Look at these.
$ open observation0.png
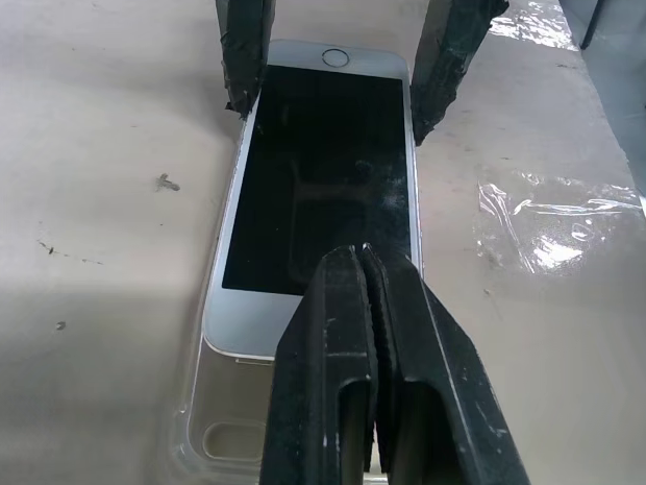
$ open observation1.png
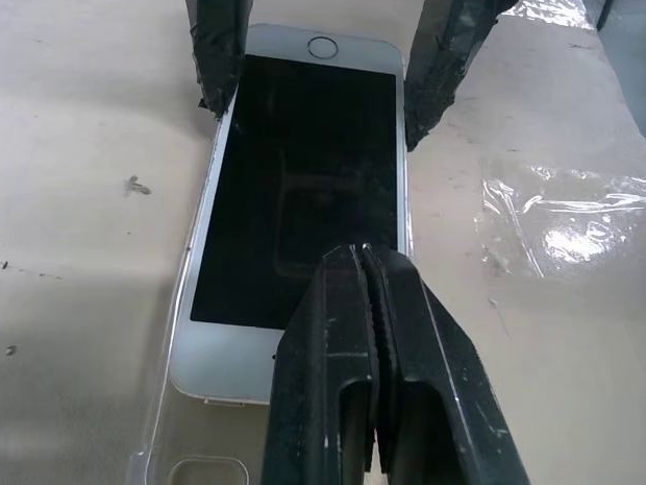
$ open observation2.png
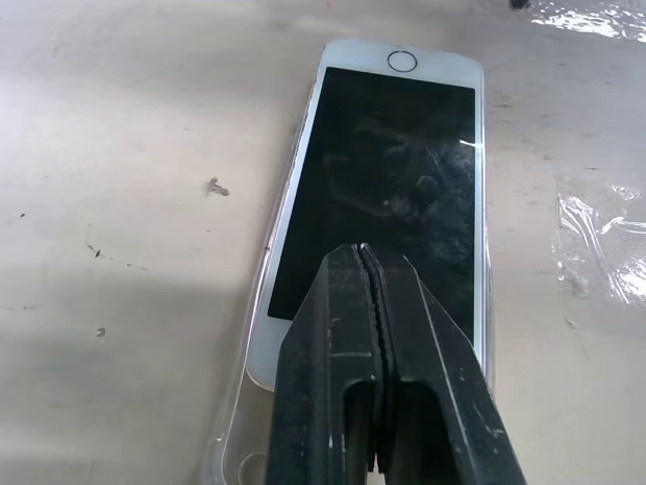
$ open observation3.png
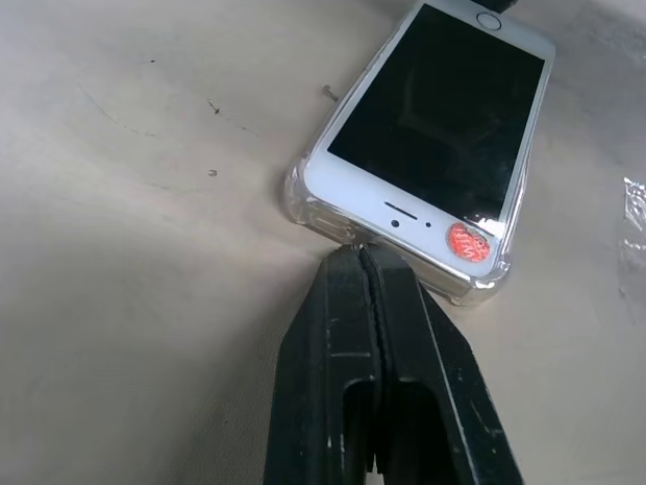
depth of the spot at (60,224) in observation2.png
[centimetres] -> 11.4 cm
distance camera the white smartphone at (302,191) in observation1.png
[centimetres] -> 11.2 cm
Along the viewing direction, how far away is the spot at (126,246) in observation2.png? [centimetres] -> 11.2 cm
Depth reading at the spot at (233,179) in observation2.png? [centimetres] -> 12.5 cm
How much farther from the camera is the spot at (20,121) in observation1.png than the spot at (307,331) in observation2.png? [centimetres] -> 6.0 cm
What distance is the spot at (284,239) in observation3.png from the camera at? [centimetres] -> 10.6 cm
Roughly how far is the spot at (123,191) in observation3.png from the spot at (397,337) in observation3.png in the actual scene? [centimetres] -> 7.7 cm
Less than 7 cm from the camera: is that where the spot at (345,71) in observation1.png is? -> no
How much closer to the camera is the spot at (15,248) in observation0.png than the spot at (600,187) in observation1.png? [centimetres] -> 2.3 cm
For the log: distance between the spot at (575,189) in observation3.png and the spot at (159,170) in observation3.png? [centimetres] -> 13.2 cm
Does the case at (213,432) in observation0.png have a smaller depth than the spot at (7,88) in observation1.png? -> yes
